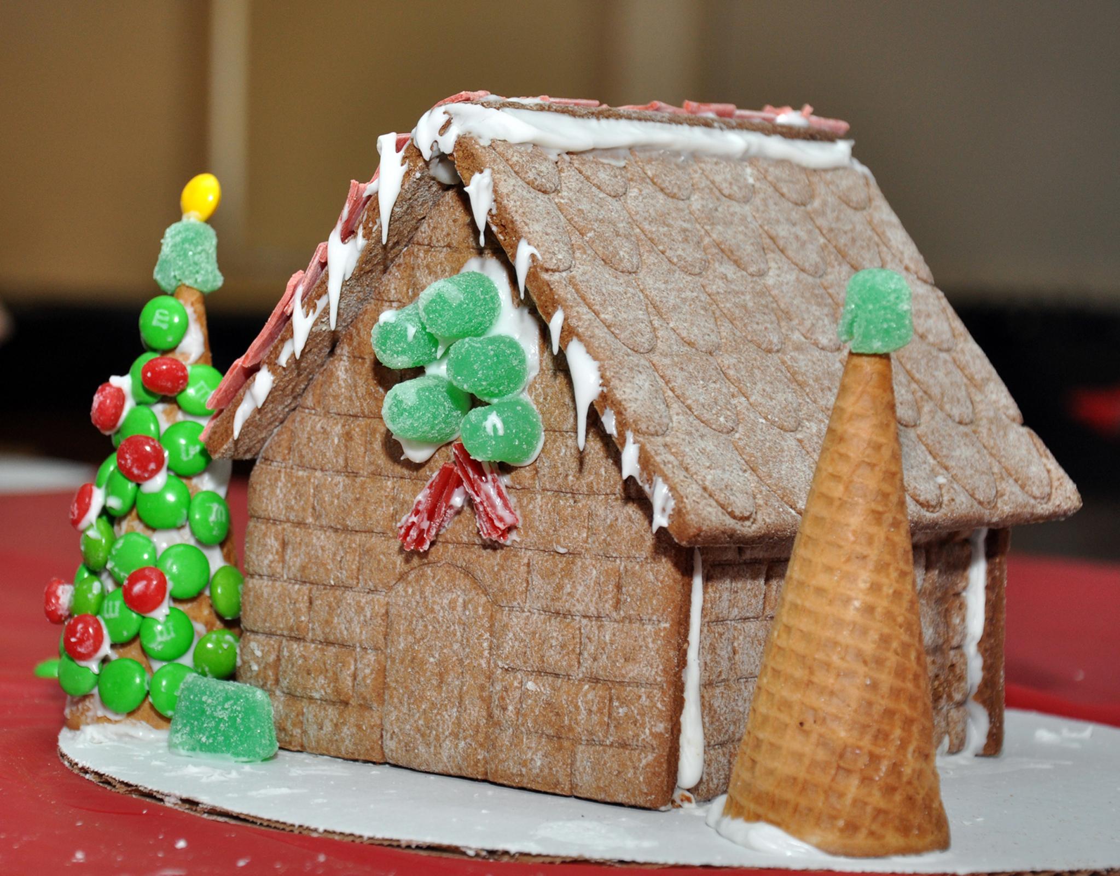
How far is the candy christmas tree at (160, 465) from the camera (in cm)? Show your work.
Endpoints: (195, 176), (160, 726)
Physical span ≈ 14.6 cm
Apparent span = sqrt((195 - 160)^2 + (726 - 176)^2) = 551 px
Focal length ≈ 3010 px
Depth = focal length * physical span / apparent span = 3010 * 14.6 / 551 = 79.8 cm
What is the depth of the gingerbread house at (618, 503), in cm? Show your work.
Endpoints: (209, 448), (1050, 454)
Physical span ≈ 21.3 cm
Apparent span = sqrt((1050 - 209)^2 + (454 - 448)^2) = 841 px
Depth = focal length * physical span / apparent span = 3010 * 21.3 / 841 = 76.2 cm
